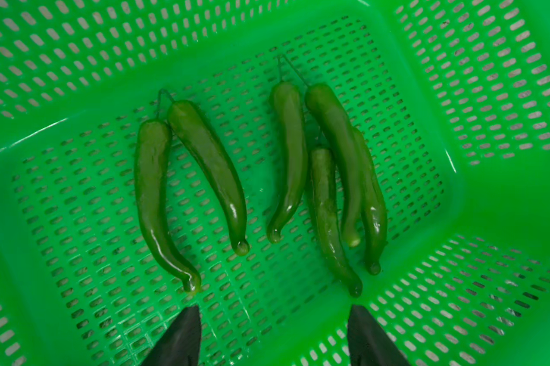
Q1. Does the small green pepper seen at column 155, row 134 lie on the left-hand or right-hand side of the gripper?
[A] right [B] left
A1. [B]

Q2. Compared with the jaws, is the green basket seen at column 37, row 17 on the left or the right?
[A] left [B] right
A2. [A]

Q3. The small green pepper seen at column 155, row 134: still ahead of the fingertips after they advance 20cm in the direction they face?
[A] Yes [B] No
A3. [B]

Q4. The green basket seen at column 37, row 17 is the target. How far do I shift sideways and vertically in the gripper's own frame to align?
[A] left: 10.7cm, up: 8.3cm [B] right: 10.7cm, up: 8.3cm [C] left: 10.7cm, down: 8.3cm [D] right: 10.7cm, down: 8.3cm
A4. [A]

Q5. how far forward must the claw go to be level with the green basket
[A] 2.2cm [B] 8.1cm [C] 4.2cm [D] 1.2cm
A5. [B]

